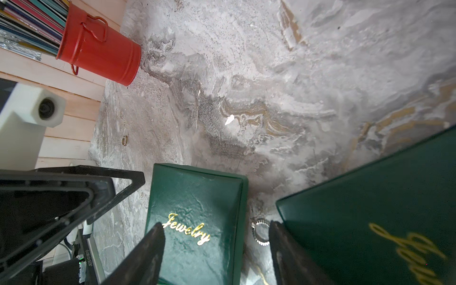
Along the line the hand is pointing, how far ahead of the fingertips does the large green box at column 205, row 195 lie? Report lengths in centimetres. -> 2.8 centimetres
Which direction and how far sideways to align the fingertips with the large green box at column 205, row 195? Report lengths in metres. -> left 0.011 metres
